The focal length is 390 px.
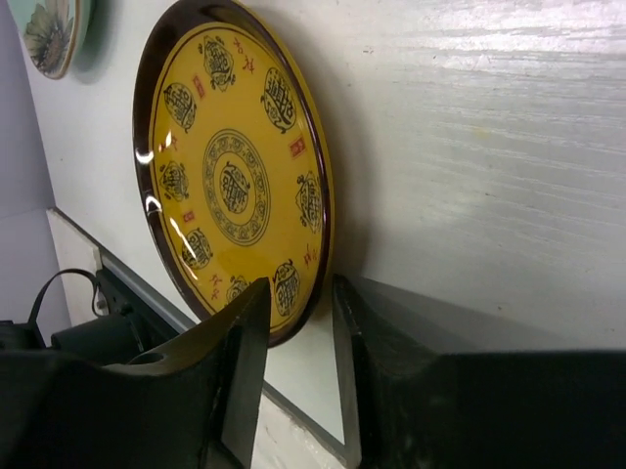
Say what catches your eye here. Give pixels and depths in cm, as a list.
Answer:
- bench (469,147): 10.5 cm
- amber-yellow plate (236,166): 17.3 cm

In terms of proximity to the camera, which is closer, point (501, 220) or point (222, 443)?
point (222, 443)

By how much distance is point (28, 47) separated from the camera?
0.315 m

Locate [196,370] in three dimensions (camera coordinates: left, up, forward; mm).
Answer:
(20, -22, 64)

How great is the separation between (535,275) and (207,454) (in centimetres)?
8.8

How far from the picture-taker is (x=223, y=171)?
0.181 m

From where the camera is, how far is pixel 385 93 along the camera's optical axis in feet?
0.389

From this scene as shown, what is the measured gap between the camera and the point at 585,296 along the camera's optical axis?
0.305ft

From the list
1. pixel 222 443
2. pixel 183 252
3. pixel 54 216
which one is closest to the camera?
pixel 222 443

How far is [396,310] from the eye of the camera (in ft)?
0.443

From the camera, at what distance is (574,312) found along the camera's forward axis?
95mm

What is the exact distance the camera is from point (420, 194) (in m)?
0.119

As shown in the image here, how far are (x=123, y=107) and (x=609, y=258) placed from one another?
0.917 ft

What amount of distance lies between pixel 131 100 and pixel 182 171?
84 millimetres

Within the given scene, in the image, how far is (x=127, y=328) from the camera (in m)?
0.303

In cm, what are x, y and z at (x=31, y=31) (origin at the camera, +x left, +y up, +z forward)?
(23.2, 16.9, 31.4)

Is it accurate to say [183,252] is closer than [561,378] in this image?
No

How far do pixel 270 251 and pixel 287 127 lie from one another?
55mm
